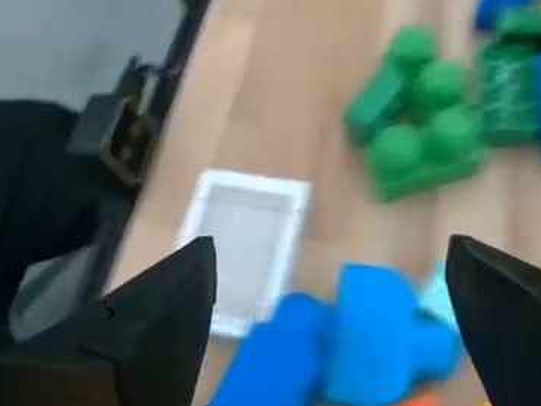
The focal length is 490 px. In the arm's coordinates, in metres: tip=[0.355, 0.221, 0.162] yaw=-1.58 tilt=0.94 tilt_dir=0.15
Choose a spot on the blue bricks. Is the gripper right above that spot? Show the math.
Blue bricks: pixel (319, 352)
Spot straight below the gripper: (368, 365)
Gap right in the picture ≈ -0.019 m
Gap up in the picture ≈ 0.002 m
Picture right, in the arm's axes = (cos(yaw), sin(yaw)) = (cos(-1.58), sin(-1.58)) = (-0.009, -1.000)
Picture up, in the arm's axes = (-sin(yaw), cos(yaw)) = (1.000, -0.009)
Move = gap right × picture right + gap up × picture up = -0.019 × (-0.009, -1.000) + 0.002 × (1.000, -0.009) = (0.002, 0.019) m
New position = tip + move = (0.355, 0.221) + (0.002, 0.019) = (0.357, 0.240) m
Distance to move = √(0.002² + 0.019²) = 0.019 m
Lined up (within 0.02 m)? 0.019 < 0.02, so yes
